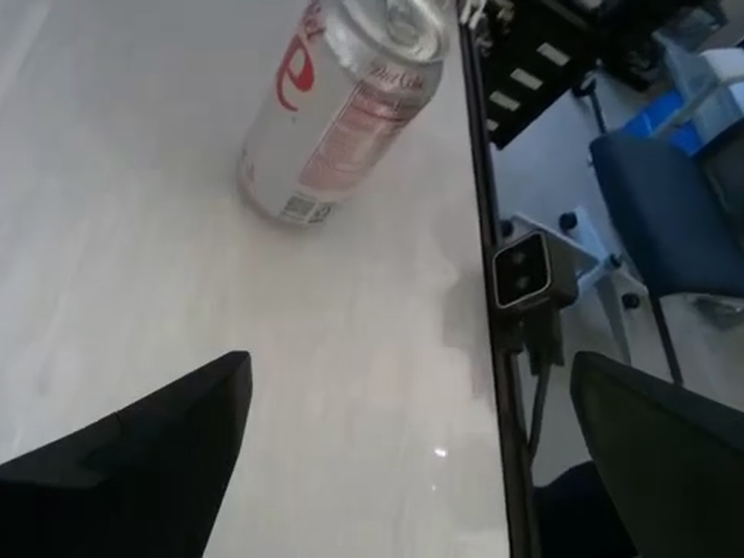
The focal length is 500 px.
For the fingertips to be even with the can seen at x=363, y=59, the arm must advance 0.117 metres.
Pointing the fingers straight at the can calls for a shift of 0.010 metres to the left and 0.071 metres up.
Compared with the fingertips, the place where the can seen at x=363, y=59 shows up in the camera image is higher.
